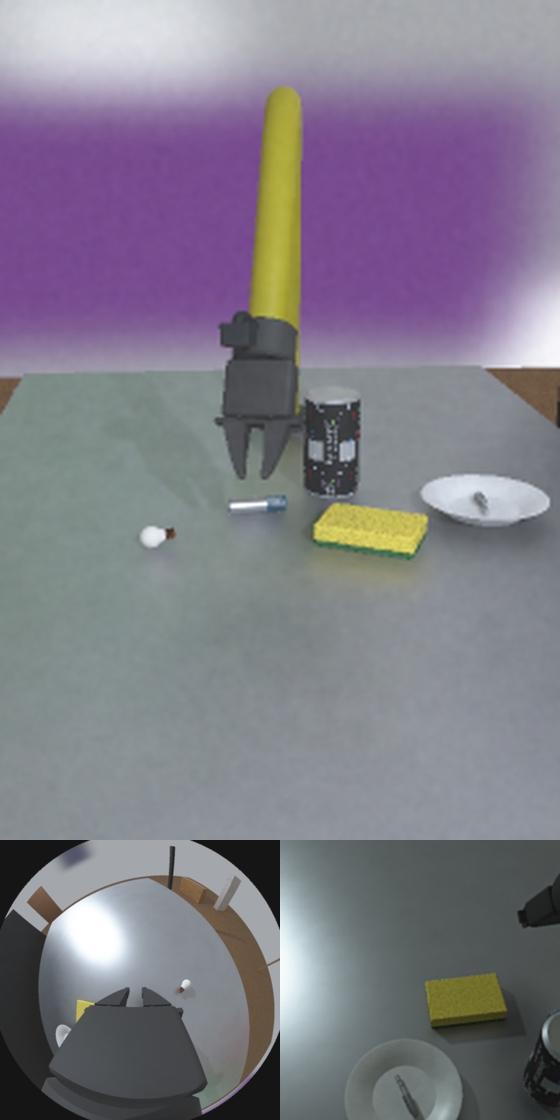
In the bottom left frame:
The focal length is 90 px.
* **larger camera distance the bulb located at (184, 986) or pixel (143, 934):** Pixel (143, 934).
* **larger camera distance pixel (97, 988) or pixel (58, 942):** Pixel (58, 942).
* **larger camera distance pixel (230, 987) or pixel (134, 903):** Pixel (134, 903).
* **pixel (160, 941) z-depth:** 23.4 centimetres.
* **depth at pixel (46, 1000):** 23.5 centimetres.
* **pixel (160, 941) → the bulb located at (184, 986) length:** 13.5 centimetres.
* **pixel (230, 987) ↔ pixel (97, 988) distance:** 38.7 centimetres.
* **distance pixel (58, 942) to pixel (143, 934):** 40.8 centimetres.
